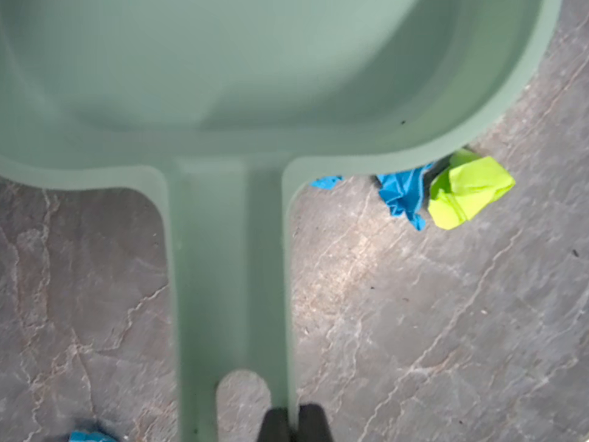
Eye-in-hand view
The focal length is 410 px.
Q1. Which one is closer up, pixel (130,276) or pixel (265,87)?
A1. pixel (265,87)

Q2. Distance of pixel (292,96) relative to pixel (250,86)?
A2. 12 mm

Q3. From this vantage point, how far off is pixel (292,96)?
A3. 113 mm

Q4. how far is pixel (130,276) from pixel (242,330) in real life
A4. 83 mm

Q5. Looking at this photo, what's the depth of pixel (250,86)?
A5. 112 mm

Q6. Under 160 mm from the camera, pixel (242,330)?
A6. yes

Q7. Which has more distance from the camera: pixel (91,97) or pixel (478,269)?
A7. pixel (478,269)

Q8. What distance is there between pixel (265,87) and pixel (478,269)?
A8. 109 mm

